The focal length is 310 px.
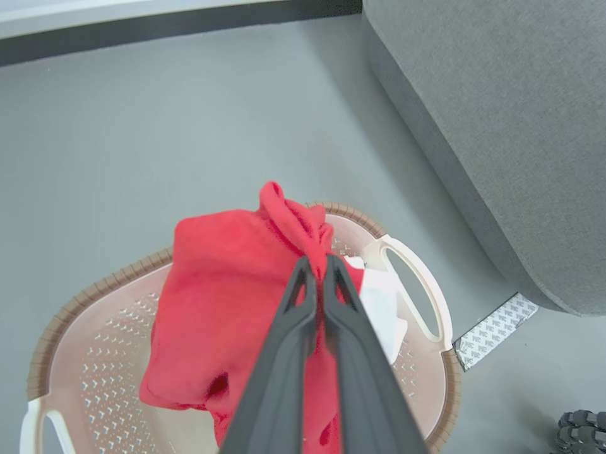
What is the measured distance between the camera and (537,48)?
273mm

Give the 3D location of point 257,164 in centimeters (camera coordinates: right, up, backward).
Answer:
(-6.8, 9.3, -46.9)

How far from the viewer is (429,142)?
0.41 m

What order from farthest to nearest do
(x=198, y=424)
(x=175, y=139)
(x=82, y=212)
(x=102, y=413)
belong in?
1. (x=175, y=139)
2. (x=82, y=212)
3. (x=198, y=424)
4. (x=102, y=413)

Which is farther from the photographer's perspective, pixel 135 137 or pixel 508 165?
pixel 135 137

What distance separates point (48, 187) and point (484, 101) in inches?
20.56

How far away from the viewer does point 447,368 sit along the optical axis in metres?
0.24

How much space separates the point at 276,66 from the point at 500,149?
391 millimetres

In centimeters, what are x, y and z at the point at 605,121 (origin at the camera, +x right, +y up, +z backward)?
(26.2, 9.2, -25.0)

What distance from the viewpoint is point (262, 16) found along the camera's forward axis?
0.55 m

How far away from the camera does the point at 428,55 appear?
0.36 metres

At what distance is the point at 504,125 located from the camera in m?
0.32

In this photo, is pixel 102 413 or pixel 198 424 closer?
pixel 102 413

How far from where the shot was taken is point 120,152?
16.59 inches

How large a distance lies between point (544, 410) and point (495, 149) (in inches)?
15.11

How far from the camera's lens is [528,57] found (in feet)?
0.92

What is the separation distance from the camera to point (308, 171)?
0.49 metres

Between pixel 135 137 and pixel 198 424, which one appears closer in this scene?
pixel 198 424

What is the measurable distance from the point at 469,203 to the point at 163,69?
49.2 centimetres

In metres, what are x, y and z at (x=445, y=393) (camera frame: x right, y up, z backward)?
(0.117, -0.137, -0.240)

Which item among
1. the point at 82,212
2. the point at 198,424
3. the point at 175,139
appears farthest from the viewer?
the point at 175,139

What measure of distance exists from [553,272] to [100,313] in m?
0.45

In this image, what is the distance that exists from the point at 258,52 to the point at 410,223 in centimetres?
39.4
